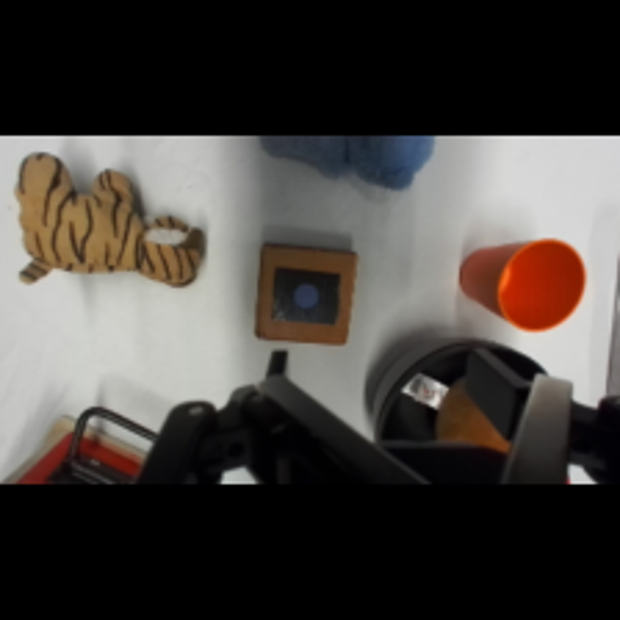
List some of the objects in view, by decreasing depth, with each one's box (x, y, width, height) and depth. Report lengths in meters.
1. black bowl: [371, 338, 174, 108]; 0.362 m
2. orange cup: [459, 241, 128, 91]; 0.330 m
3. orange round object: [435, 379, 77, 75]; 0.317 m
4. brown square box: [257, 246, 100, 100]; 0.308 m
5. tiger plush toy: [17, 155, 188, 133]; 0.257 m

